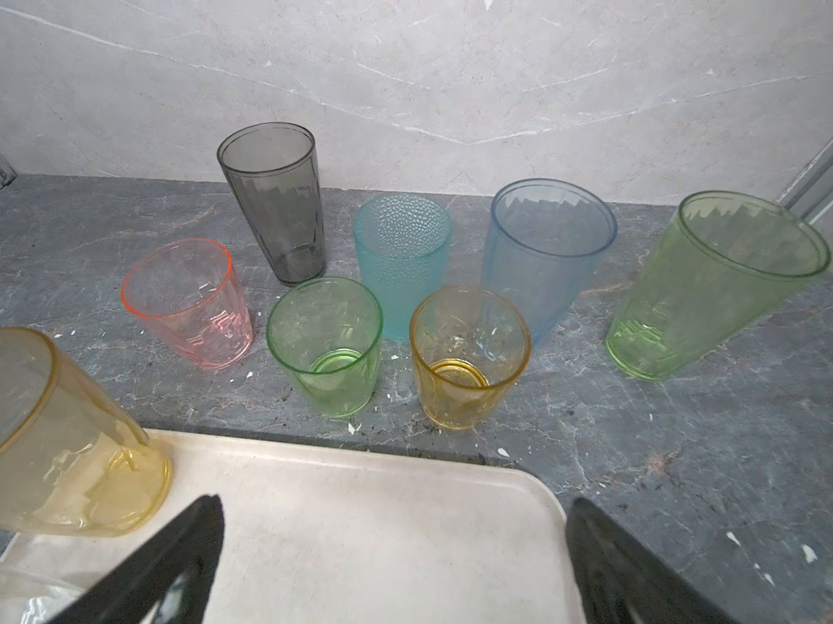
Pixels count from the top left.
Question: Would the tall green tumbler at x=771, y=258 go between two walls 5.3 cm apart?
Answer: No

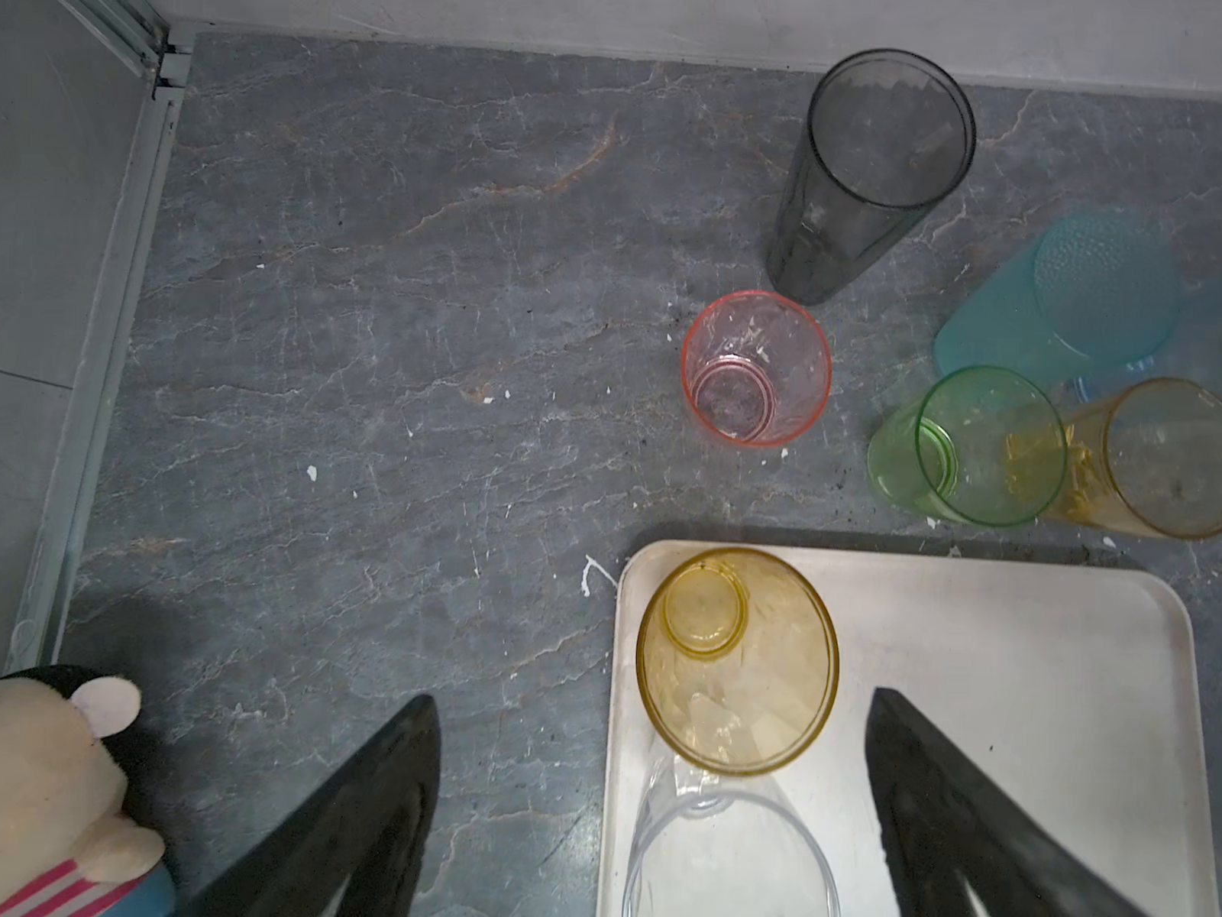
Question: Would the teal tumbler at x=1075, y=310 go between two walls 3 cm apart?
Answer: No

